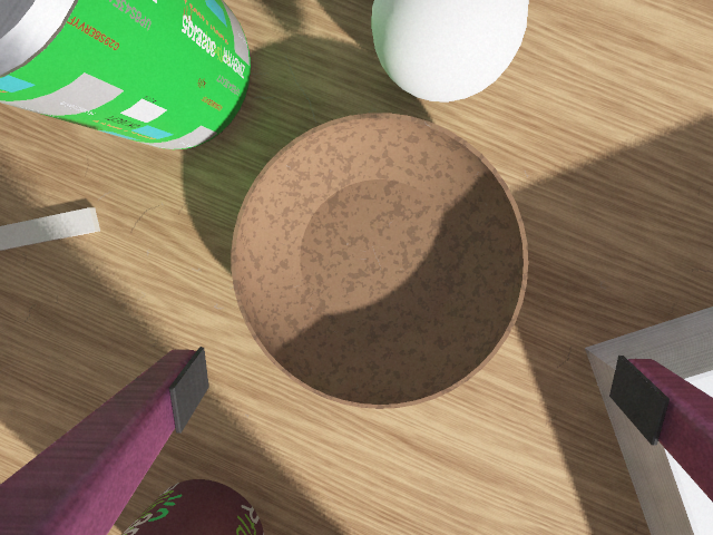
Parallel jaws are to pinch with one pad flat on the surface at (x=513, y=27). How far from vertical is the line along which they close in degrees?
54
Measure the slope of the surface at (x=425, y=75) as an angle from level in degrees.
63
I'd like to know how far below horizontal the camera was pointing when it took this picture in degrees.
81
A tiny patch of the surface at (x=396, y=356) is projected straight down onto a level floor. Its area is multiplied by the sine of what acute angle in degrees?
56
